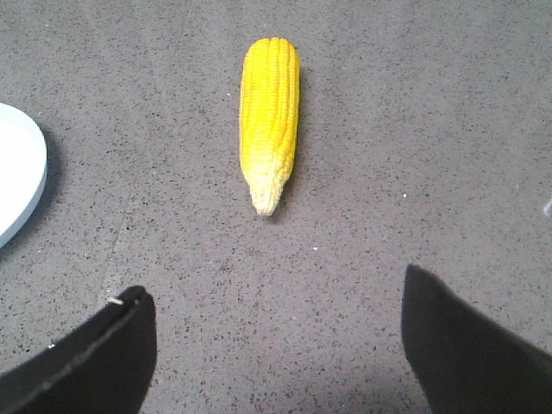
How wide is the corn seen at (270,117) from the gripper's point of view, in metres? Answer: 0.047m
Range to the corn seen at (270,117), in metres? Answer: 0.330m
